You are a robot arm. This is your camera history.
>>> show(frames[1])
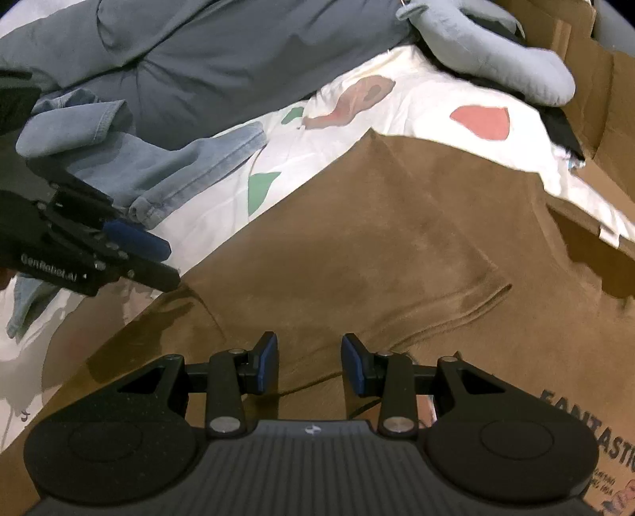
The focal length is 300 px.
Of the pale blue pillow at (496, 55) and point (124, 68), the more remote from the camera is point (124, 68).
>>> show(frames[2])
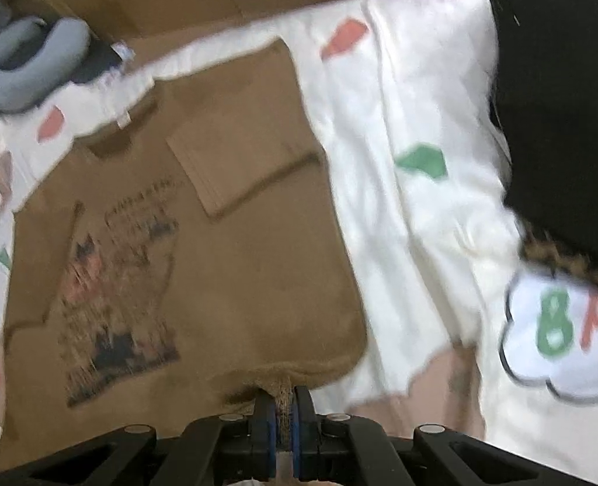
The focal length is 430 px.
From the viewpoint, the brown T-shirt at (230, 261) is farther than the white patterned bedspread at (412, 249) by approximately 0.093 m.
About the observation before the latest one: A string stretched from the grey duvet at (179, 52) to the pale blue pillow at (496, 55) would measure 0.463 m.
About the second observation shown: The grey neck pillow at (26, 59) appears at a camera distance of 0.743 m.
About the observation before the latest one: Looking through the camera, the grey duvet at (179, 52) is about 0.334 m away.
